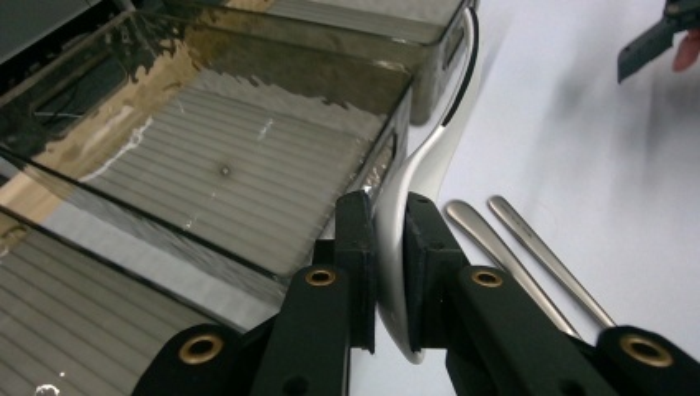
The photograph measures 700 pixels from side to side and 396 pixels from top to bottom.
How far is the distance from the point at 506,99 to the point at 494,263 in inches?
6.09

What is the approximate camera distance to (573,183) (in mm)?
255

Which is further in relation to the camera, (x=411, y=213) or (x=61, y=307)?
(x=61, y=307)

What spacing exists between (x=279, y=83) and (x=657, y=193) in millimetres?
297

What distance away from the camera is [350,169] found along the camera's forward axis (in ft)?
0.92

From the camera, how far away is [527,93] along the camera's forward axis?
309mm

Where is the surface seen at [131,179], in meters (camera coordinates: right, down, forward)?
(-0.182, -0.016, 0.296)

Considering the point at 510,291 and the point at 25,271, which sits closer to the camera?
the point at 510,291

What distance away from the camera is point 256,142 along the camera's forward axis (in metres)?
0.31

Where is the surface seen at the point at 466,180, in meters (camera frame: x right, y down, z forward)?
(0.086, -0.013, 0.265)

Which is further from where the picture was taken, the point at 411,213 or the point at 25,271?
the point at 25,271

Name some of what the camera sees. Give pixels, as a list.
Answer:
- spoon [430,155]

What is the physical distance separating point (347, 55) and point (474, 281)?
232mm

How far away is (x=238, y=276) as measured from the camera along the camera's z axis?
20.0cm

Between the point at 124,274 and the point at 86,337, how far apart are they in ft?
0.14

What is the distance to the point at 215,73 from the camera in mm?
338

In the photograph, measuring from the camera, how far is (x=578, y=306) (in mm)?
209

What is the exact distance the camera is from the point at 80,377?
0.21 metres
